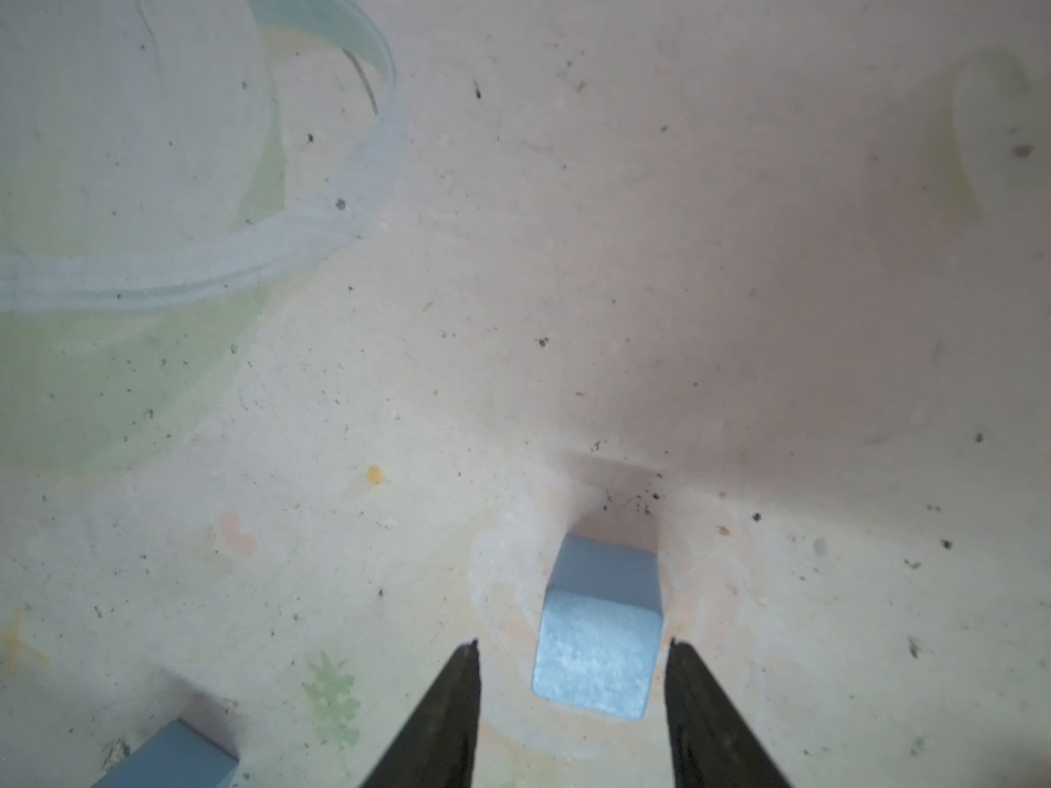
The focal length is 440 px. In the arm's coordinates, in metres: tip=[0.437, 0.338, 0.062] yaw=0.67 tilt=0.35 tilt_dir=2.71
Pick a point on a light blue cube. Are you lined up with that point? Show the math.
Light blue cube: at (600, 611)
Going straight down, the gripper lands at: (579, 622)
Offset right in the image ≈ 0.006 m
Offset up in the image ≈ 0.003 m
Image right, in the arm's axes = (cos(yaw), sin(yaw)) = (cos(0.67), sin(0.67)) = (0.784, 0.621)
Image up, in the arm's axes = (-sin(yaw), cos(yaw)) = (-0.621, 0.784)
Move = offset right × image right + offset up × image up = 0.006 × (0.784, 0.621) + 0.003 × (-0.621, 0.784) = (0.003, 0.006) m
Target = tip + move = (0.437, 0.338) + (0.003, 0.006) = (0.440, 0.344) m
Length of the move = √(0.003² + 0.006²) = 0.007 m
Lined up (within 0.02 m)? 0.007 < 0.02, so yes
